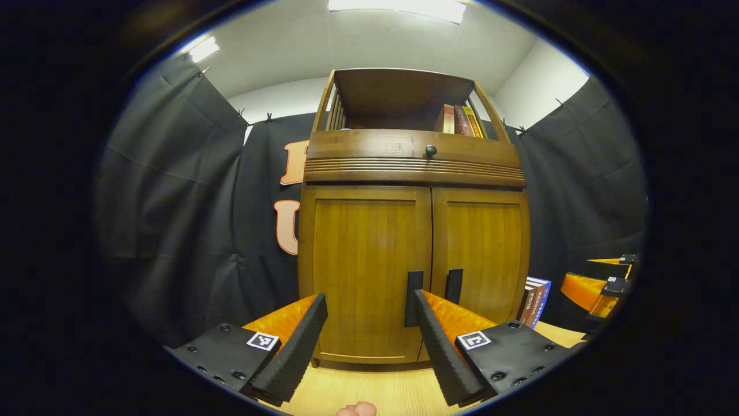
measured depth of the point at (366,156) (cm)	40.4
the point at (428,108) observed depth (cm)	74.6
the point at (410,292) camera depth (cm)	31.6
